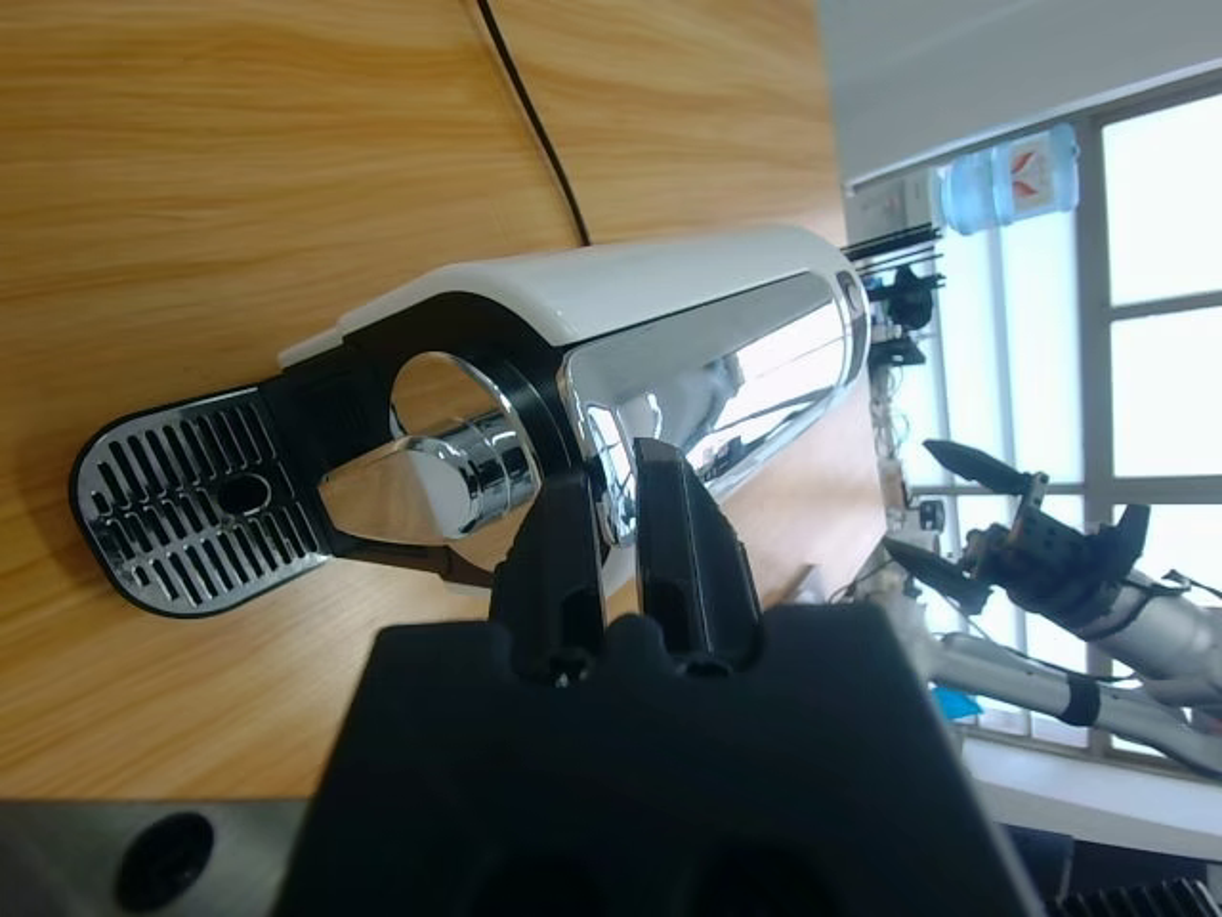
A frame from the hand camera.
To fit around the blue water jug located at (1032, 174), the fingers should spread twenty-three centimetres.
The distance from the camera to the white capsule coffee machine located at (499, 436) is fourteen centimetres.
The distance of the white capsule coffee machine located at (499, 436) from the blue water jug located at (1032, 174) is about two hundred fourteen centimetres.
